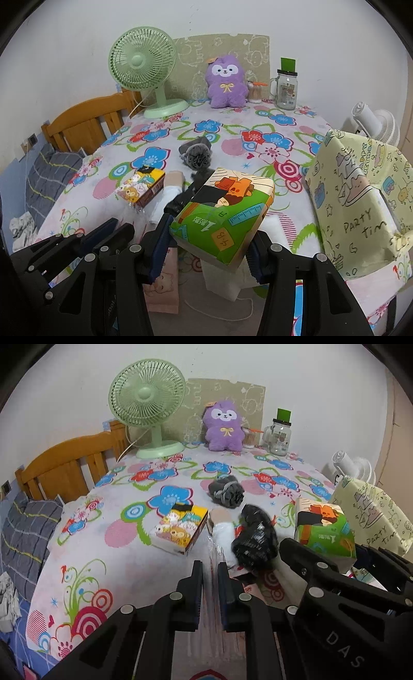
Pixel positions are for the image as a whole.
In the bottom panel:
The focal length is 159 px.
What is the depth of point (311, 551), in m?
0.087
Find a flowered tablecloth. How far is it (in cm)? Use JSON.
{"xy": [108, 571], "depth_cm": 16.5}
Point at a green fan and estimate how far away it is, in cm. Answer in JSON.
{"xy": [147, 403], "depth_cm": 30.3}
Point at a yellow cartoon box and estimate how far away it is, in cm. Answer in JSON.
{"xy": [181, 527], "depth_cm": 19.0}
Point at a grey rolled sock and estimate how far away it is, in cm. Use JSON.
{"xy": [227, 491], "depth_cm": 24.2}
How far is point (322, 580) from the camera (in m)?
0.062
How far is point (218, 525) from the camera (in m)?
0.197
